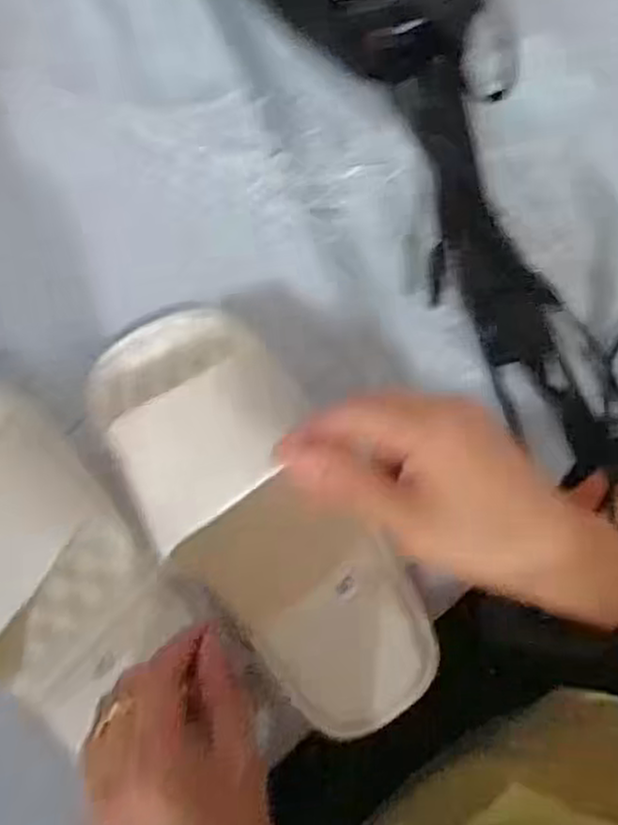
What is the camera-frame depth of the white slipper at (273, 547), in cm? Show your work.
Edge pixels: (141, 323), (386, 726)
Actual size parallel to the image plane ≈ 23.2 cm
Size in pixels = √((386 - 141)² + (726 - 323)²) = 472 px
Focal length ≈ 750 px
Distance = focal length × actual size / size in pixels = 750 × 23.2 / 472 = 36.9 cm
